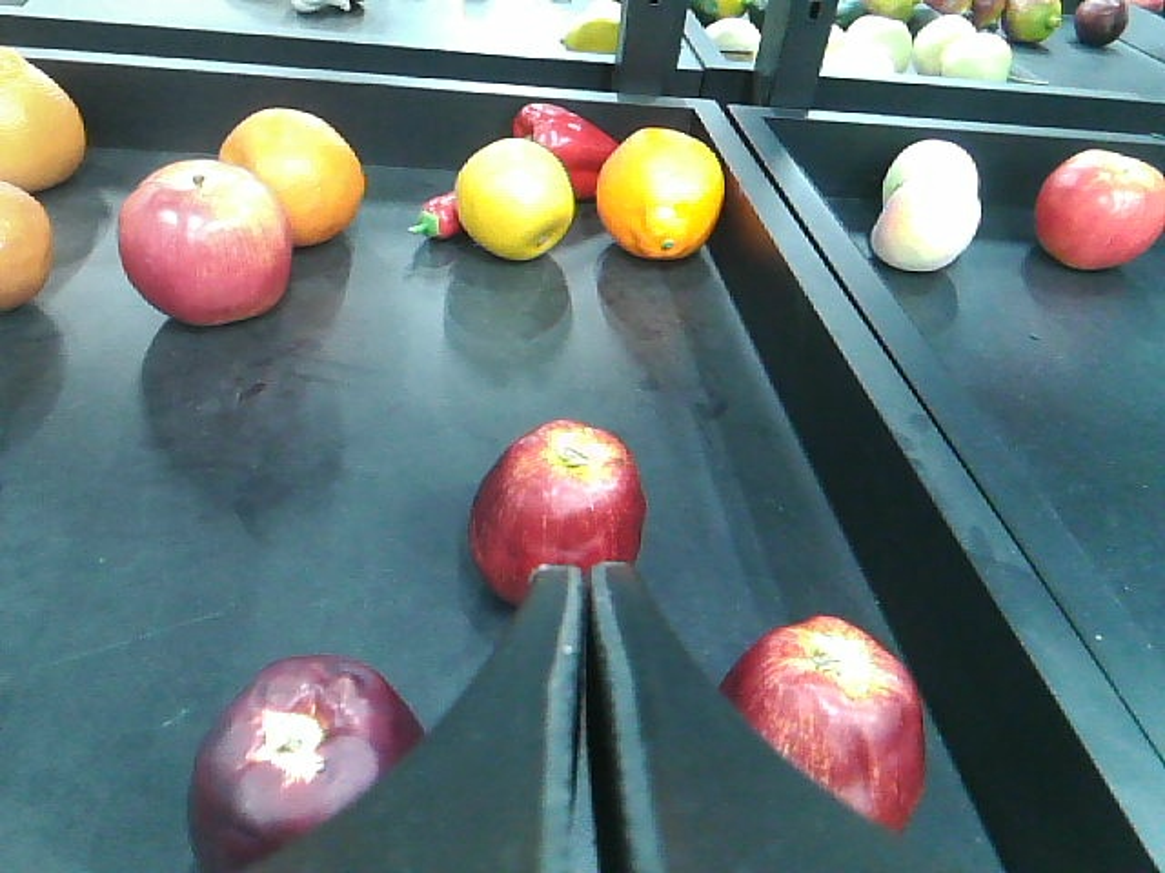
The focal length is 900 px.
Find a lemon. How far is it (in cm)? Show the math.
Position in the image: (516, 195)
Opposite edges: (472, 155), (558, 241)
Size in the image = √((558 - 472)² + (241 - 155)²) = 122 px
True size ≈ 8.4 cm
Distance = focal length · true size / size in the image = 900 · 8.4 / 122 = 62.0 cm
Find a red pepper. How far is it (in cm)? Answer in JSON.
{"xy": [579, 144], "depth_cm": 72.4}
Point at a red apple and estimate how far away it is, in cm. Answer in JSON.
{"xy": [820, 686], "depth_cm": 29.4}
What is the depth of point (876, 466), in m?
0.439
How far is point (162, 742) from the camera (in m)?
0.337
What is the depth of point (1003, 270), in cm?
73.9
